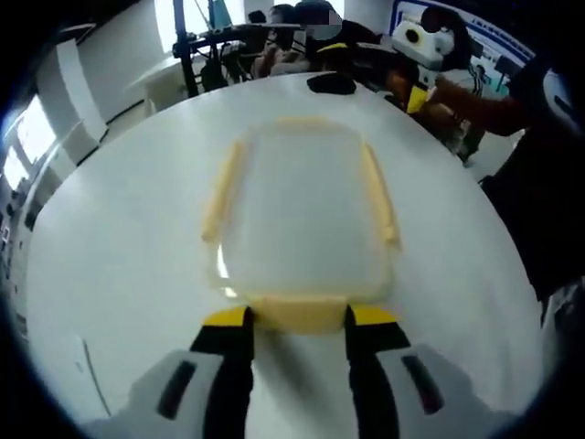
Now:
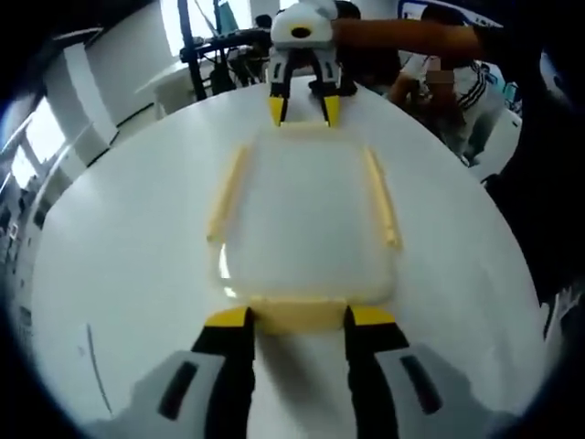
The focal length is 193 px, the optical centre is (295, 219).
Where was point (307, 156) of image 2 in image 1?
[305, 153]
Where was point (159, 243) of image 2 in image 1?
[153, 244]
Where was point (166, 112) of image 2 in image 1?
[157, 108]
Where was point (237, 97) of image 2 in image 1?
[230, 93]
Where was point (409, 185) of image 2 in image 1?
[408, 182]
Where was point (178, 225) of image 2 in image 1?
[173, 224]
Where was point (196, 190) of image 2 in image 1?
[191, 188]
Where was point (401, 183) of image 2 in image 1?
[400, 180]
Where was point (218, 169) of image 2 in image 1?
[213, 166]
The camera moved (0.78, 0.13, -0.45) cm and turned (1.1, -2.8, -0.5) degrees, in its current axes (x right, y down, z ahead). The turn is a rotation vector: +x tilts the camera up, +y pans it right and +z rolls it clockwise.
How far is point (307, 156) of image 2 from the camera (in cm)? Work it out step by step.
Match in image 1: (305, 153)
Lens distortion: small
Without the rotation = (305, 153) rotated by (-1.1, 2.8, 0.5) degrees = (315, 157)
Parallax in x = 315 − 307 = 8 px, too small to triangulate
Estimated depth ≈ 20.6 cm
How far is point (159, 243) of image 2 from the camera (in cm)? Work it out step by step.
Match in image 1: (153, 244)
Lens distortion: too large to triangulate
Estimated depth ≈ 15.7 cm
